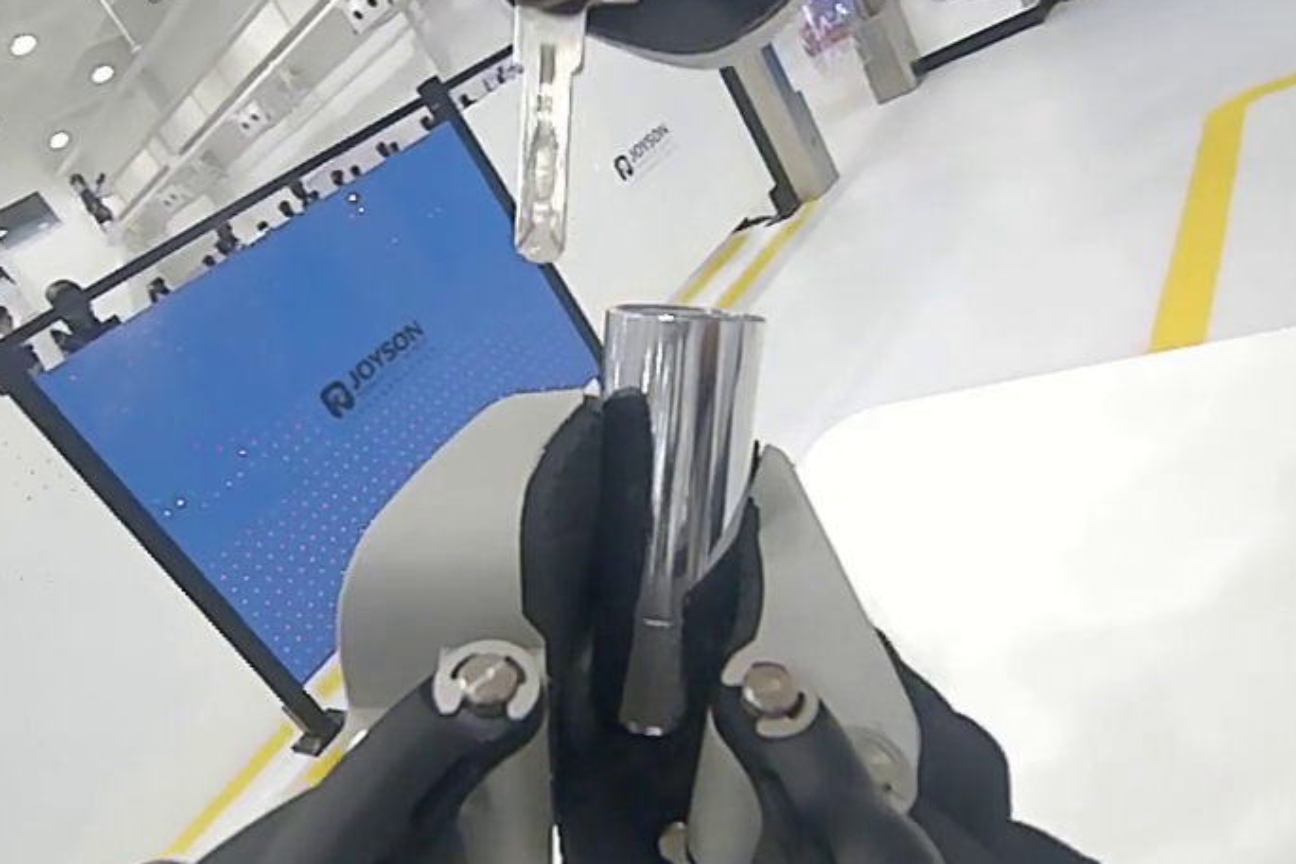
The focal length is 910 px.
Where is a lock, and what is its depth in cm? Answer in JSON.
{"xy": [683, 467], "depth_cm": 10.3}
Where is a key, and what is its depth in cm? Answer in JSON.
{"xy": [549, 144], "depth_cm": 13.0}
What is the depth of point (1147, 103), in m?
2.78
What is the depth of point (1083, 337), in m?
1.89
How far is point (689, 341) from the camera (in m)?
0.10
